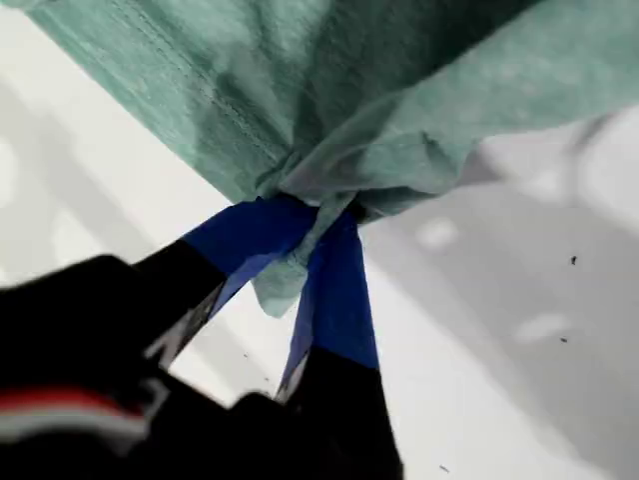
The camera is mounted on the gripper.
How far away from the viewer does the point at (x=62, y=196) sit?
=> Approx. 0.197 meters
Does the point at (x=487, y=151) fall at a range of less than 0.045 meters from the camera? Yes or no?
=> No
Depth reading at the point at (x=620, y=146)?
=> Approx. 0.097 meters
Which is nearer to the camera, would you say: the point at (x=452, y=312) or the point at (x=624, y=225)?
=> The point at (x=624, y=225)
distance camera the point at (x=544, y=346)
=> Approx. 0.135 meters
Camera-to-point at (x=564, y=357) range?
=> Approx. 0.135 meters
So how far is the point at (x=624, y=225) from the point at (x=62, y=196)?
=> Approx. 0.191 meters
